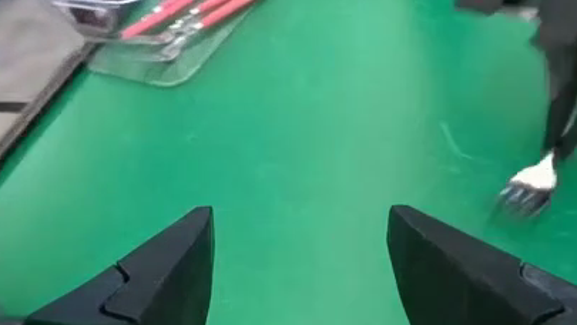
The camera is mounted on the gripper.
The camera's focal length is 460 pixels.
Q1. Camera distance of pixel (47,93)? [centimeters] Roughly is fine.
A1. 48

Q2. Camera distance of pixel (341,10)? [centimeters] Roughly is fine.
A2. 49

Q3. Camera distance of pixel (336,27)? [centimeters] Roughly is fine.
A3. 47

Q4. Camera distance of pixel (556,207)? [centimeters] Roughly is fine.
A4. 30

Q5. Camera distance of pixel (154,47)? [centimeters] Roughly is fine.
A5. 49

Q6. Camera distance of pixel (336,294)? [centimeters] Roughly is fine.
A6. 29

